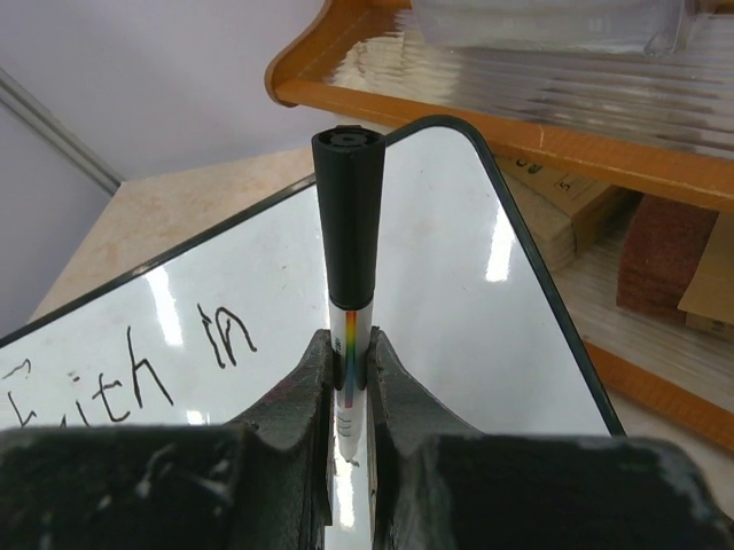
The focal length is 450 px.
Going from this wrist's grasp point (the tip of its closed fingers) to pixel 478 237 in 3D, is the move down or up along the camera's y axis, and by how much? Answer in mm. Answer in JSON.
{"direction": "up", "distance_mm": 39}

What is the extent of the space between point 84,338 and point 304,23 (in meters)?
0.388

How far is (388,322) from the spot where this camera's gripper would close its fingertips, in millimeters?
71

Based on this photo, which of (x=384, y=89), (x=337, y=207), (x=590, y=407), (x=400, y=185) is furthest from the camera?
(x=384, y=89)

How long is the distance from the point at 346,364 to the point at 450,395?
0.100m

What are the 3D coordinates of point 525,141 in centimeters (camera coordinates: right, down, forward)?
(8.0, -7.0, 22.7)

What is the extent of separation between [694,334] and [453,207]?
0.197 metres

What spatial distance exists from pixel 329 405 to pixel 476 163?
0.487ft

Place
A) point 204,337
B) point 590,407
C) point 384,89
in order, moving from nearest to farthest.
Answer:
point 590,407 → point 204,337 → point 384,89

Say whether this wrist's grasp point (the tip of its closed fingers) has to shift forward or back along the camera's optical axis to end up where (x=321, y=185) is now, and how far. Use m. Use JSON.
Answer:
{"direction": "back", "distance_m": 0.065}

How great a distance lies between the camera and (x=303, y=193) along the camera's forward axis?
0.766 ft

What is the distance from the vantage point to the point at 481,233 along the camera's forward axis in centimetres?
21.0

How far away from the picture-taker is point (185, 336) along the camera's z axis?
24.8 centimetres

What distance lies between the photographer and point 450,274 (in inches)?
8.35

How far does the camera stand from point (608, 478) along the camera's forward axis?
0.032 m

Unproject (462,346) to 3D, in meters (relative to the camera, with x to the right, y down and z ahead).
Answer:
(0.044, 0.031, 0.209)

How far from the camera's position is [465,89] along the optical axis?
308mm

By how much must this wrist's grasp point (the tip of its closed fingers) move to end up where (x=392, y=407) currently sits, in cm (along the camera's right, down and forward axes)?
(0.9, 0.5, -6.2)

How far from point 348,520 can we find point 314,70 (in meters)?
0.341

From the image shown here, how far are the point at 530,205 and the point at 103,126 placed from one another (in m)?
0.676

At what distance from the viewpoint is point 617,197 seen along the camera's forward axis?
0.308 m

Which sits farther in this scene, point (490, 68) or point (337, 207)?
point (490, 68)

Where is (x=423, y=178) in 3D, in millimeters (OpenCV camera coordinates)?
(27, -49, 218)

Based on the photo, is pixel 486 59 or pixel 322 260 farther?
pixel 486 59

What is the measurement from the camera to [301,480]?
0.062m

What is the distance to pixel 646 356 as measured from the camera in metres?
0.291
